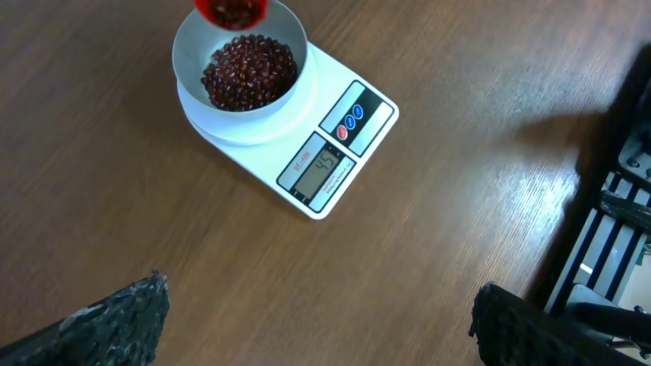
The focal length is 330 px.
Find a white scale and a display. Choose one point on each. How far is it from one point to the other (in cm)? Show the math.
White scale: pixel (303, 148), depth ≈ 34.2 cm
Display: pixel (327, 161), depth ≈ 34.3 cm
Gap across the image ≈ 2.7 cm
Depth gap = 34.3 - 34.2 = 0.1 cm
Total distance = √(gap across the image² + depth gap²) = √(2.7² + 0.1²) = 2.7 cm
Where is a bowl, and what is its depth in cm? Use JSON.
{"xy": [201, 39], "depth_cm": 32.0}
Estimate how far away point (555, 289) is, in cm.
32.4
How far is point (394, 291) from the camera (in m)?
0.336
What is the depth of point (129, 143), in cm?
36.3
